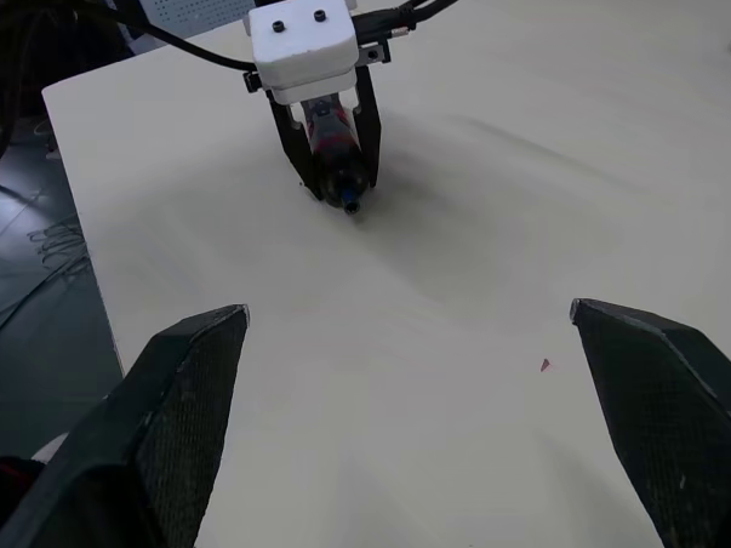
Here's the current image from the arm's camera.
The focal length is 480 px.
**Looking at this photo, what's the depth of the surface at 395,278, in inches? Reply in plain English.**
About 10.3 in from the camera.

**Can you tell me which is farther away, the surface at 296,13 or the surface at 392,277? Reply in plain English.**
Looks like the surface at 392,277.

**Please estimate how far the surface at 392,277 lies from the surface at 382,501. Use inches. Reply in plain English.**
About 4.8 in, straight-line.

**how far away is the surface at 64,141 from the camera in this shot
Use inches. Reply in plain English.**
Approximately 18.1 in.

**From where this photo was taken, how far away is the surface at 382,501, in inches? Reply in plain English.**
I'd estimate 6.7 in.

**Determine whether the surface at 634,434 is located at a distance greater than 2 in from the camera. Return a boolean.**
True

